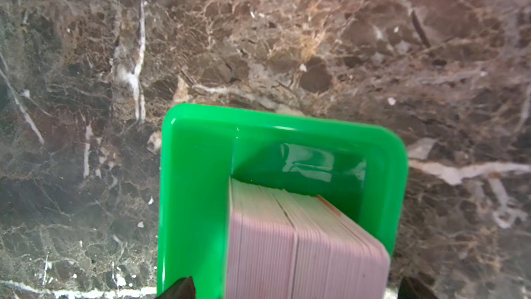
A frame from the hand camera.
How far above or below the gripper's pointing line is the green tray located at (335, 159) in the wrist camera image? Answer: up 39 millimetres
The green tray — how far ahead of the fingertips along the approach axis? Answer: 39 millimetres
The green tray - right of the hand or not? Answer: yes
